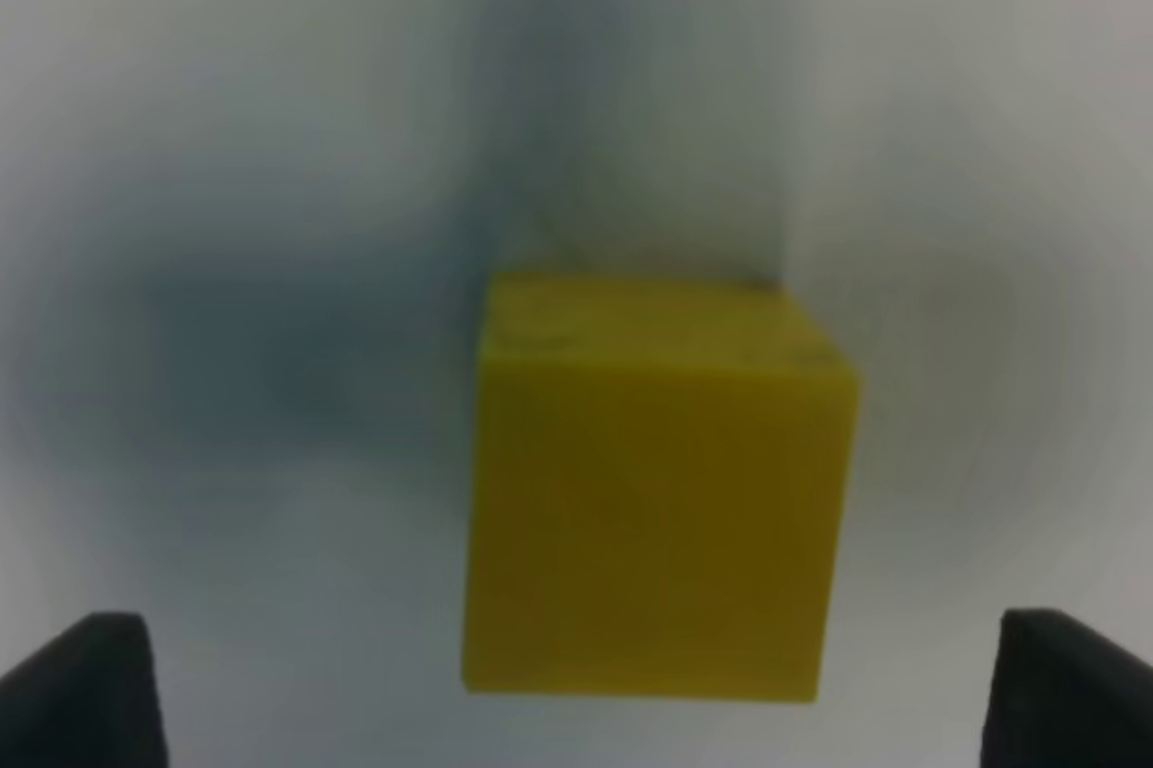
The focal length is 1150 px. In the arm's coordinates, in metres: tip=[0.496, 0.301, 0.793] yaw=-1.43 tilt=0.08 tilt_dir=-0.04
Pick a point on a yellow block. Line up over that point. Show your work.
Yellow block: pixel (666, 423)
Going straight down, the gripper lands at: (586, 637)
Gap right in the image: about 0.009 m
Gap up in the image: about 0.025 m
Image right, in the arm's axes = (cos(yaw), sin(yaw)) = (cos(-1.43), sin(-1.43)) = (0.140, -0.990)
Image up, in the arm's axes = (-sin(yaw), cos(yaw)) = (0.990, 0.140)
Move = gap right * image right + gap up * image up = 0.009 * (0.140, -0.990) + 0.025 * (0.990, 0.140) = (0.026, -0.005) m
Target = tip + move = (0.496, 0.301) + (0.026, -0.005) = (0.522, 0.296) m
Length of the move = sqrt(0.026^2 + (-0.005)^2) = 0.026 m
Lined up already (within 0.02 m)? 0.026 >= 0.02, so no
